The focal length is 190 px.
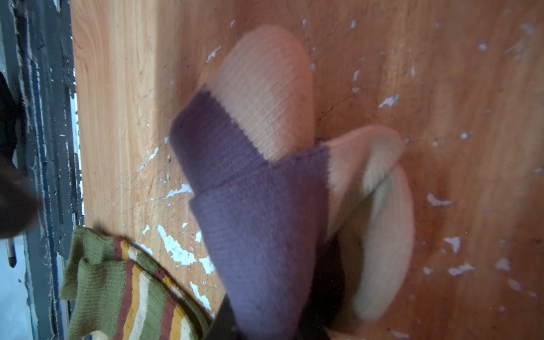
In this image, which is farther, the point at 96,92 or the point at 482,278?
the point at 96,92

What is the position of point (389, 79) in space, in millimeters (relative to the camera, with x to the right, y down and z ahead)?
(54, -35, 83)

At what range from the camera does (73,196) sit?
19.0cm

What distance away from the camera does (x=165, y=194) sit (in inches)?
5.47

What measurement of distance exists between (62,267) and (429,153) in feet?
1.132

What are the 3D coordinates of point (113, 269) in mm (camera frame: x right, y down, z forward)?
(-122, 79, 153)

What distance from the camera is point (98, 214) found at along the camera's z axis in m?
0.172

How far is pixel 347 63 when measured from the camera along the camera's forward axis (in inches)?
3.48

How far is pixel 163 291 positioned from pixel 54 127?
0.617 feet

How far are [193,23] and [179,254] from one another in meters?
0.146

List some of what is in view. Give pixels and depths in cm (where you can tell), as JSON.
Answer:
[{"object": "purple sock", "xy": [259, 212]}, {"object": "wooden table", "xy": [118, 118], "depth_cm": 14.9}]

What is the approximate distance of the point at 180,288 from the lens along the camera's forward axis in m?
0.144

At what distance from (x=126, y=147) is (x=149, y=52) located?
6.8 centimetres

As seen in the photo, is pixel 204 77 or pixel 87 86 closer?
pixel 204 77

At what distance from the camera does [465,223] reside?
79 mm

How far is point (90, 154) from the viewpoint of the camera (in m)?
0.166

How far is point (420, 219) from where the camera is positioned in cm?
8.5

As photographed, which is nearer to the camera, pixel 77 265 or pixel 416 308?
pixel 416 308
